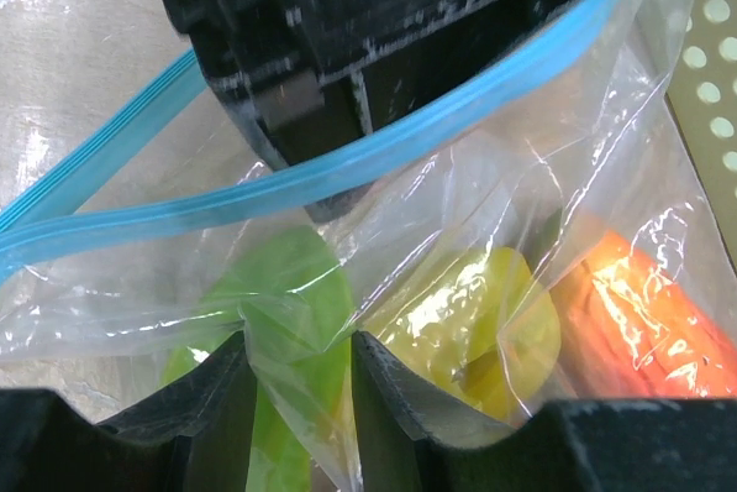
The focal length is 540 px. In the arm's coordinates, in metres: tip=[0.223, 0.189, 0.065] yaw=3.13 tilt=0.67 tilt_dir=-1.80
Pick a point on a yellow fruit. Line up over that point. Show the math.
Yellow fruit: pixel (467, 324)
Where the gripper would land: (294, 317)
Gap right in the image ~ 0.059 m
Gap up in the image ~ -0.007 m
Image right, in the arm's axes = (cos(yaw), sin(yaw)) = (cos(3.13), sin(3.13)) = (-1.000, 0.012)
Image up, in the arm's axes = (-sin(yaw), cos(yaw)) = (-0.012, -1.000)
Move = gap right * image right + gap up * image up = 0.059 * (-1.000, 0.012) + (-0.007) * (-0.012, -1.000) = (-0.059, 0.008) m
Goal = tip + move = (0.223, 0.189) + (-0.059, 0.008) = (0.164, 0.197) m
Length of the move = sqrt((-0.059)**2 + 0.008**2) = 0.060 m
Lined up before the move (within 0.02 m)? 0.060 >= 0.02, so no
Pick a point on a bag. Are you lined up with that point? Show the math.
Bag: pixel (526, 233)
Where the gripper would land: (294, 317)
Gap right in the image ~ 0.099 m
Gap up in the image ~ 0.019 m
Image right, in the arm's axes = (cos(yaw), sin(yaw)) = (cos(3.13), sin(3.13)) = (-1.000, 0.012)
Image up, in the arm's axes = (-sin(yaw), cos(yaw)) = (-0.012, -1.000)
Move = gap right * image right + gap up * image up = 0.099 * (-1.000, 0.012) + 0.019 * (-0.012, -1.000) = (-0.099, -0.018) m
Goal = tip + move = (0.223, 0.189) + (-0.099, -0.018) = (0.124, 0.171) m
Length of the move = sqrt((-0.099)**2 + (-0.018)**2) = 0.101 m
Lined up (within 0.02 m)? 0.101 >= 0.02, so no
